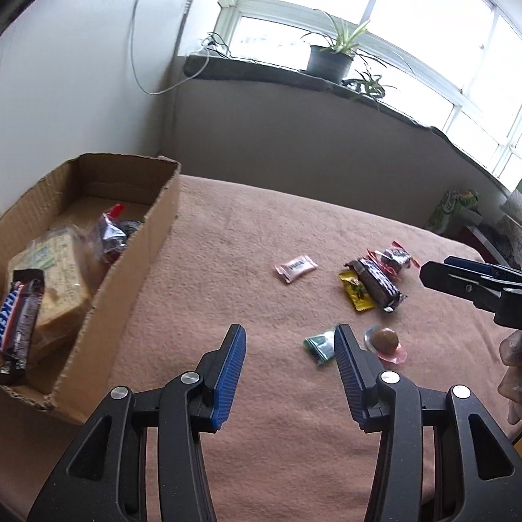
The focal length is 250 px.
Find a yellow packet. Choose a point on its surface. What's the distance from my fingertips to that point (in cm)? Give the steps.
Where the fingertips would meet: pixel (289, 331), depth ~ 13.1 cm
Yellow packet: pixel (353, 287), depth ~ 25.8 cm
Forward = object depth - fingertip depth = 25.8 - 13.1 = 12.7 cm
Right of the fingertips ~ 6.9 cm
Down from the fingertips ~ -1.3 cm
Distance = sqrt(forward**2 + right**2 + down**2) = sqrt(12.7**2 + 6.9**2 + (-1.3)**2) = 14.5 cm
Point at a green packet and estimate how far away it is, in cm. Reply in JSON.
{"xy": [320, 347], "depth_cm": 19.6}
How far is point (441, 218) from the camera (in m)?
0.913
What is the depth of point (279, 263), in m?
0.261
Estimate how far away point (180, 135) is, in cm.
63.7
